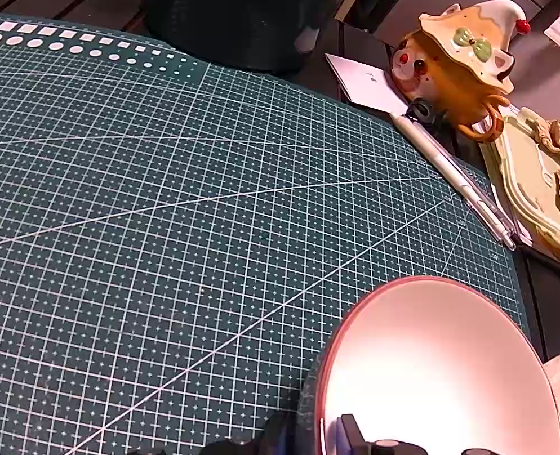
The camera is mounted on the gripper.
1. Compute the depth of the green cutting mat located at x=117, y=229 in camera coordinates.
The camera is 18 centimetres from the green cutting mat located at x=117, y=229.
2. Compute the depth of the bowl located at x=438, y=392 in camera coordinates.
The camera is 16 centimetres from the bowl located at x=438, y=392.
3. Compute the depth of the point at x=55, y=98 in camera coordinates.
The camera is 22 centimetres from the point at x=55, y=98.
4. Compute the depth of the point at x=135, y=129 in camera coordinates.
The camera is 23 centimetres from the point at x=135, y=129.
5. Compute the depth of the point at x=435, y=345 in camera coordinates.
The camera is 16 centimetres from the point at x=435, y=345.
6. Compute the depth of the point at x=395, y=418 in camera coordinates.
The camera is 15 centimetres from the point at x=395, y=418.
